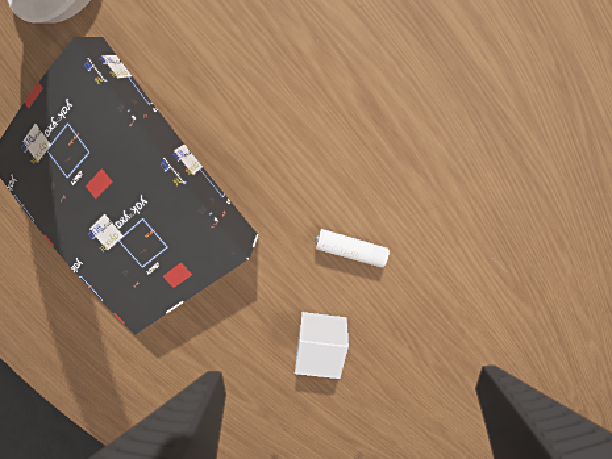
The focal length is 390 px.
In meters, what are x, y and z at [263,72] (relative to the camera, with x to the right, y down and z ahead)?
(-0.027, -0.097, 0.229)

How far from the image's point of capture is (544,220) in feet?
0.849

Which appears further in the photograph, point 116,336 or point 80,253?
point 116,336

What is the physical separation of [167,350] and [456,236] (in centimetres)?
26.6

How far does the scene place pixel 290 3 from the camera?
0.209 metres

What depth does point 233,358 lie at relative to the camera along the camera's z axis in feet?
1.078

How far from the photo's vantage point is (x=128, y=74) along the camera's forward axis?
228mm

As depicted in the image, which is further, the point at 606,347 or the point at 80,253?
the point at 606,347

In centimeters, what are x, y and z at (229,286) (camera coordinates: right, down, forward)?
(-5.9, 4.4, 29.6)

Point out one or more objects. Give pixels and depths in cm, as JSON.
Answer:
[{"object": "cube", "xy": [321, 345], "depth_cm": 27.1}, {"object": "book", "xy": [117, 188], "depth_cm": 22.9}, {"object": "battery", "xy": [352, 247], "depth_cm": 26.1}]

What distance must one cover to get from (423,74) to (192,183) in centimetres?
15.9

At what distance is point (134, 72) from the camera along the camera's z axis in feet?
0.757

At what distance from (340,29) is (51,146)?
0.201m

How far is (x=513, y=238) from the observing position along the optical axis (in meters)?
0.267

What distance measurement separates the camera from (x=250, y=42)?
0.221m

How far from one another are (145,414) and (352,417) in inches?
8.98

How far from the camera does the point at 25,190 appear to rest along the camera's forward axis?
23.2 centimetres
